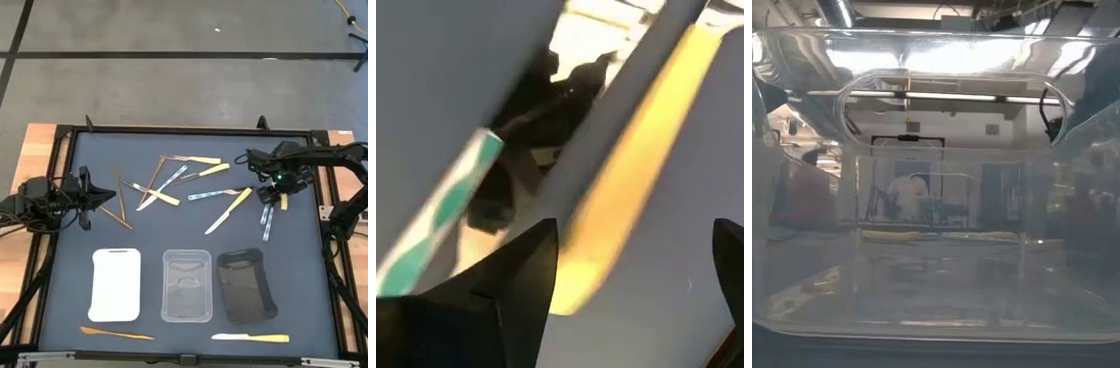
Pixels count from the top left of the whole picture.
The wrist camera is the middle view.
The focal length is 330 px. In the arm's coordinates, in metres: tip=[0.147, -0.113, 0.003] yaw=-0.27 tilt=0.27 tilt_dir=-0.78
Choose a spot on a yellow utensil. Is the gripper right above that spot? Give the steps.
Yellow utensil: pixel (631, 162)
Spot straight below the gripper: (622, 214)
Offset right in the picture ≈ 0.003 m
Offset up in the picture ≈ 0.019 m
Picture right, in the arm's axes = (cos(yaw), sin(yaw)) = (cos(-0.27), sin(-0.27)) = (0.964, -0.267)
Picture up, in the arm's axes = (-sin(yaw), cos(yaw)) = (0.267, 0.964)
Move = offset right * picture right + offset up * picture up = 0.003 * (0.964, -0.267) + 0.019 * (0.267, 0.964) = (0.008, 0.018) m
Goal = tip + move = (0.147, -0.113) + (0.008, 0.018) = (0.155, -0.095) m
Distance to move = sqrt(0.008^2 + 0.018^2) = 0.01970 m
Lined up (within 0.02 m)? 0.01970 < 0.02, so yes
